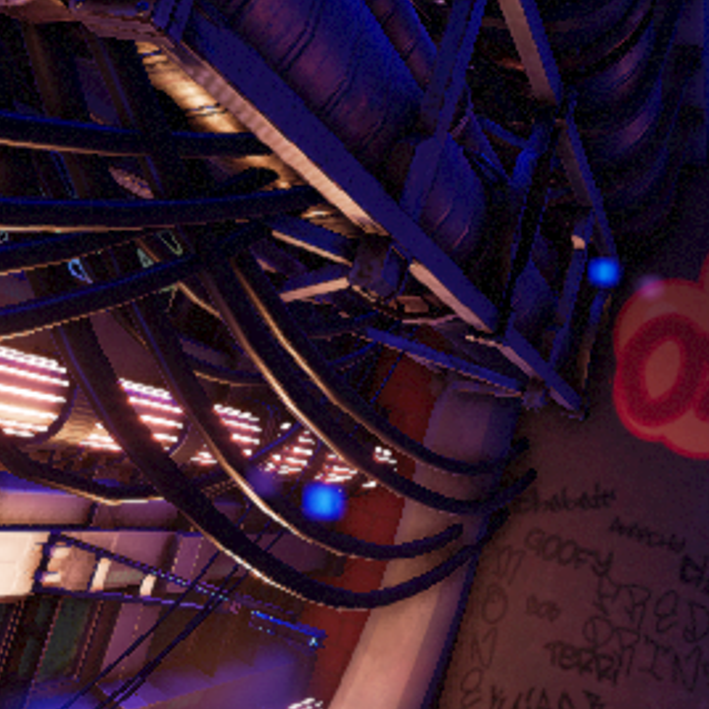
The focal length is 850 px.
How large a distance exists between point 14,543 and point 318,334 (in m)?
3.75

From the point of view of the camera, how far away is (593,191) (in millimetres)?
9626

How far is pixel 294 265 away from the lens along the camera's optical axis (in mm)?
7996

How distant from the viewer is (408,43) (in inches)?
275

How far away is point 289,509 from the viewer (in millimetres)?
6967

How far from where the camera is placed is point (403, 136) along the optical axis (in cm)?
559

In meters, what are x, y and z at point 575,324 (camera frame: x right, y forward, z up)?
(3.25, 11.92, 0.43)

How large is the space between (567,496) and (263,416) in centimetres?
480

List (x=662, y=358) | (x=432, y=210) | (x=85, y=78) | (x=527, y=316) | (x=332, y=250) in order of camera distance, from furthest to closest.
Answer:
(x=662, y=358) → (x=527, y=316) → (x=85, y=78) → (x=432, y=210) → (x=332, y=250)

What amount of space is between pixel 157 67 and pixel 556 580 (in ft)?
34.2

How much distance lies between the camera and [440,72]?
5352mm

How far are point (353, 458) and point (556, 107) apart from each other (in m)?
3.70

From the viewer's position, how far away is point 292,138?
399cm

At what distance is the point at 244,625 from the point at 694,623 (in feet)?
23.9

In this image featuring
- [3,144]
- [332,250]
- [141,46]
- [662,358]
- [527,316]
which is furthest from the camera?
[662,358]

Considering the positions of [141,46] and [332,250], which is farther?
[332,250]

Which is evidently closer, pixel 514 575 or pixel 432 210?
pixel 432 210

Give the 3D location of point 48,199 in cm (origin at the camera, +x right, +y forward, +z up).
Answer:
(-113, 346, 58)

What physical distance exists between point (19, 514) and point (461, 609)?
5.85m

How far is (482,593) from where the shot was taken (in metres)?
12.9

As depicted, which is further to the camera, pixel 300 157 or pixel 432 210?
pixel 432 210

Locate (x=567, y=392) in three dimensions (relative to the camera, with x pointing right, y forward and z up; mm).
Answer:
(2861, 10888, -518)

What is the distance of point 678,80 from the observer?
9817 millimetres
